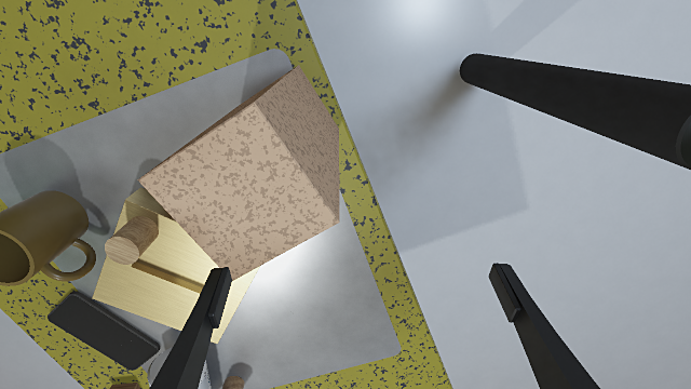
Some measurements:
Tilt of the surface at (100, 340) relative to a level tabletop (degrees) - 0 deg
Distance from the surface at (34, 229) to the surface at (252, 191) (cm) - 32.6 cm
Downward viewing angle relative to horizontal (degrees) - 65 deg
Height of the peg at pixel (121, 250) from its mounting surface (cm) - 4.4 cm
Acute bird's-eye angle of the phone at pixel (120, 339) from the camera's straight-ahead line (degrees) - 39 deg
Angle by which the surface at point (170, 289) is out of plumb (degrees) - 89 deg
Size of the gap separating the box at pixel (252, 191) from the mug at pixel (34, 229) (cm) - 23.8 cm
